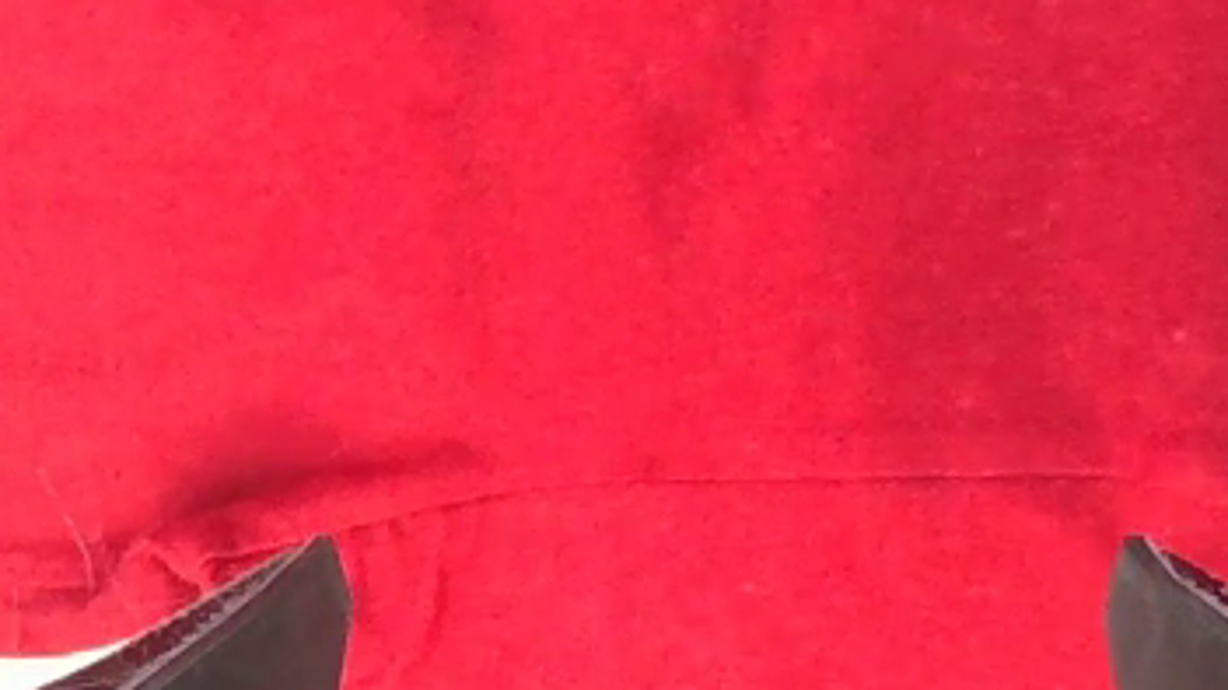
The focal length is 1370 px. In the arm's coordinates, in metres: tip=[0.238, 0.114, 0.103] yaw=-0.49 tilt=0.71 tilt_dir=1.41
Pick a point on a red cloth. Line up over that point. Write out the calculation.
Red cloth: pixel (725, 106)
Where the gripper would land: (864, 406)
Offset right in the picture ~ -0.025 m
Offset up in the picture ~ 0.050 m
Picture right, in the arm's axes = (cos(yaw), sin(yaw)) = (cos(-0.49), sin(-0.49)) = (0.882, -0.471)
Picture up, in the arm's axes = (-sin(yaw), cos(yaw)) = (0.471, 0.882)
Move = offset right * picture right + offset up * picture up = -0.025 * (0.882, -0.471) + 0.050 * (0.471, 0.882) = (0.002, 0.056) m
Target = tip + move = (0.238, 0.114) + (0.002, 0.056) = (0.240, 0.170) m
Length of the move = sqrt(0.002**2 + 0.056**2) = 0.056 m
Lined up to begin with (within 0.02 m)? 0.056 >= 0.02, so no
